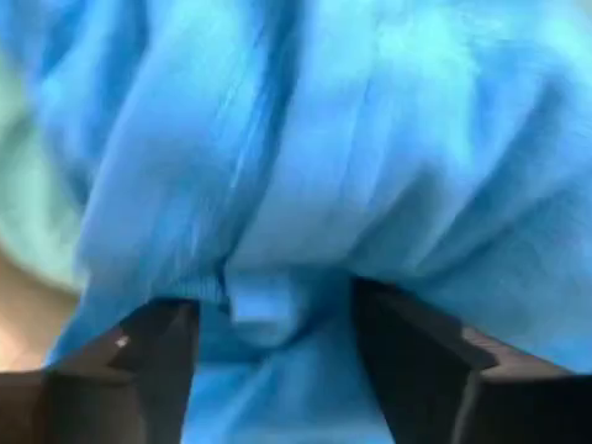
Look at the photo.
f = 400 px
the teal garment at pixel (337, 162) distance (gripper tips) = 4.7 centimetres
distance from camera to the cloth at pixel (263, 302) = 8.6 centimetres
the cloth at pixel (263, 302) sideways distance from gripper = 0.7 centimetres left
